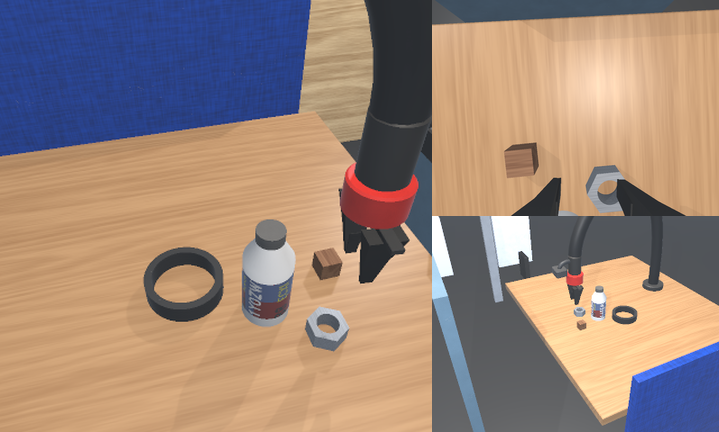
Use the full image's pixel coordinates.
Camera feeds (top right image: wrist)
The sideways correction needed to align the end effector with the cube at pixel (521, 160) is 5.8 centimeters to the left.
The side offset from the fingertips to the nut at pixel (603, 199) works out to 2.0 centimeters to the right.
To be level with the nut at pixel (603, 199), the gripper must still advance 6.4 centimeters.
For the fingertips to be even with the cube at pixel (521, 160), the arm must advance 5.1 centimeters.
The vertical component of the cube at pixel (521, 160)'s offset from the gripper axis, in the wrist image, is 0.1 centimeters up.
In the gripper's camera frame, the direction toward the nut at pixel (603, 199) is down.
